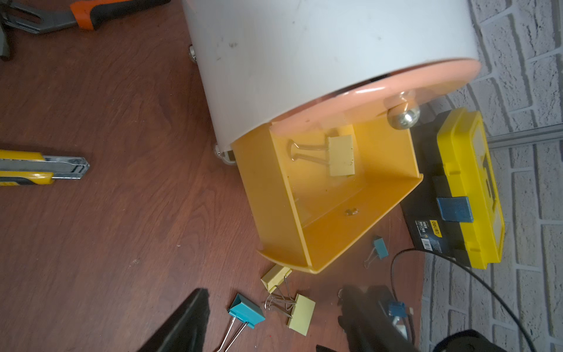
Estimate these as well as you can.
Query: Tell me whether the yellow utility knife is left or right of the end effector.
Result: Left.
Query: Tell me whether the binder clip at x=339, y=145 is left or right of the end effector.
Result: Right.
Query: How far does the camera sit from the binder clip at x=339, y=145 (centimetres)? A rough figure will do.
Result: Approx. 25 centimetres.
Query: Is the gripper going to be short of the yellow utility knife even after moving 20 centimetres in the direction it points?
Result: No.
Query: Find how much the binder clip at x=339, y=145 is above or below the end effector axis, per the wrist camera. Report lengths in centimetres. A rough figure will do.
Result: Up 1 centimetre.
